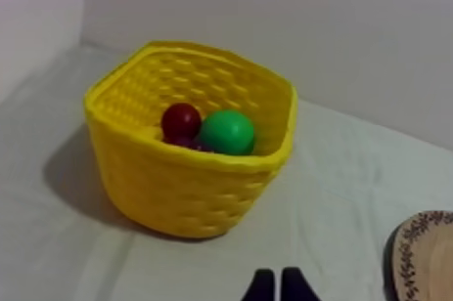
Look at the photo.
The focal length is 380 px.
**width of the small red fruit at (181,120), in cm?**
It's about 4.6 centimetres across.

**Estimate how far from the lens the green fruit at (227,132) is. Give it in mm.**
Around 412 millimetres.

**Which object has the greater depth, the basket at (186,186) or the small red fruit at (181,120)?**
It's the small red fruit.

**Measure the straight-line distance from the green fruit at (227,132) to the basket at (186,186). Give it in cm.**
Somewhere around 13.6 centimetres.

